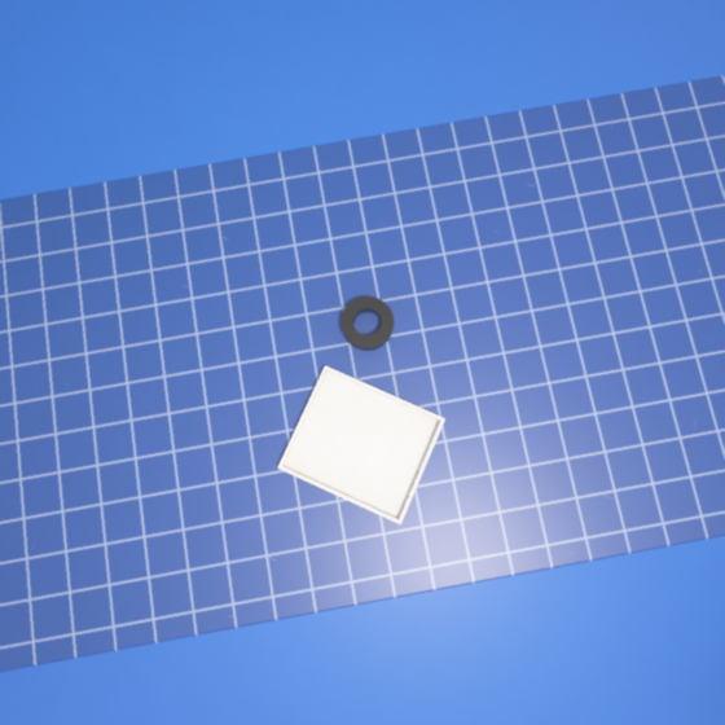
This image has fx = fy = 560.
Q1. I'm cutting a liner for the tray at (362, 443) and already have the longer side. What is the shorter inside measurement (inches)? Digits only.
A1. 5

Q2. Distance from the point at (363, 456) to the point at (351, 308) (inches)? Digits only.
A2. 7

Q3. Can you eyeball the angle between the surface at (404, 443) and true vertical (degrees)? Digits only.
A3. 90

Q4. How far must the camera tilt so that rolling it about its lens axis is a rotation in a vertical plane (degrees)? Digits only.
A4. 81

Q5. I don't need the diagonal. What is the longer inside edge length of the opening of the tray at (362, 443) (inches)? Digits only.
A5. 6

